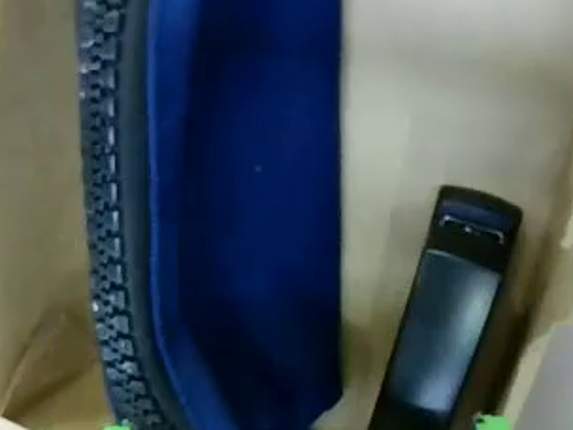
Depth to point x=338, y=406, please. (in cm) ~28.8 cm
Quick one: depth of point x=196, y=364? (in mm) ~209 mm
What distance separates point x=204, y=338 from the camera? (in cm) ~21.2 cm
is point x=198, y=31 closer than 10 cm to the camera nope
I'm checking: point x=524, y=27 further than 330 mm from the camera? nope
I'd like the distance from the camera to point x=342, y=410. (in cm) ~28.8 cm
